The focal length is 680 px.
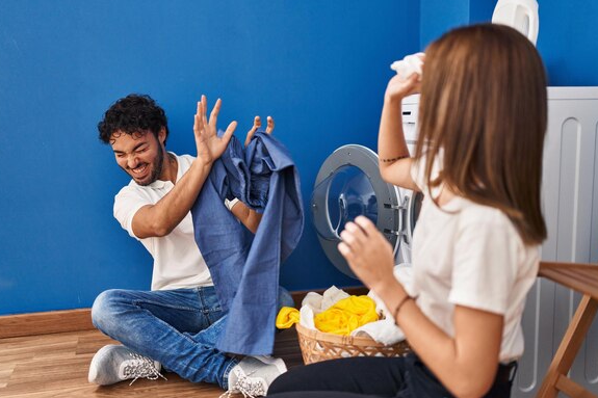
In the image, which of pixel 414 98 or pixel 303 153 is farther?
pixel 303 153

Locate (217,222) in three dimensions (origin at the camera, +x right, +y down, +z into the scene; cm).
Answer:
(-26, 8, 219)

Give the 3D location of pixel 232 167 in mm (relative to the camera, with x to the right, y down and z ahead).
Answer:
(-215, -101, 2200)

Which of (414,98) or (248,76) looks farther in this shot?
(248,76)

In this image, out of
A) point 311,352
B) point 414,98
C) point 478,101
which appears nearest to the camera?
point 478,101

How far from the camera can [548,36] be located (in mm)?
2431

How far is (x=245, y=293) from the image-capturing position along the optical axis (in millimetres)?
2112

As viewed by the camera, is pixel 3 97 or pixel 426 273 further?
pixel 3 97

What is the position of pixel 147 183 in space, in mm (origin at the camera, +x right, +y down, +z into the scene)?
(-549, -56, 2465)

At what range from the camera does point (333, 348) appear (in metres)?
1.87

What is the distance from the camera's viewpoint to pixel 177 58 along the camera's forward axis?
282cm

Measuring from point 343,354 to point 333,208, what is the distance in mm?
976

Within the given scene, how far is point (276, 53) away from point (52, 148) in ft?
3.28

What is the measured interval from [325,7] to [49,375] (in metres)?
1.83

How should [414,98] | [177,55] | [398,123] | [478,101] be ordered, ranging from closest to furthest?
[478,101]
[398,123]
[414,98]
[177,55]

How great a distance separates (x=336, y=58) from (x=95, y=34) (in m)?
1.01

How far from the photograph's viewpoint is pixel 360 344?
1831 mm

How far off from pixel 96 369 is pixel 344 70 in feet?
5.32

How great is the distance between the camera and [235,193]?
2210mm

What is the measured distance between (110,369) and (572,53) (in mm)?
1866

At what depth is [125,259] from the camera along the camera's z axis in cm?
286

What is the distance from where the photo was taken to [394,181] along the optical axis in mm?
1469

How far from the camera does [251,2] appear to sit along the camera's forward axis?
112 inches
